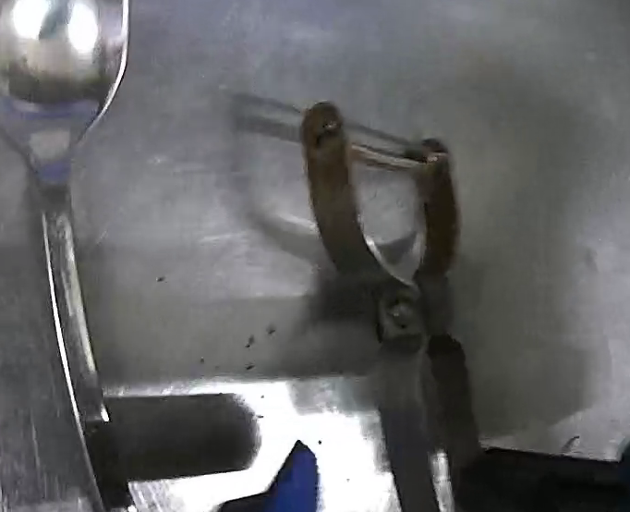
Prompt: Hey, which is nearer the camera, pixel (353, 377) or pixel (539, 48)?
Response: pixel (353, 377)

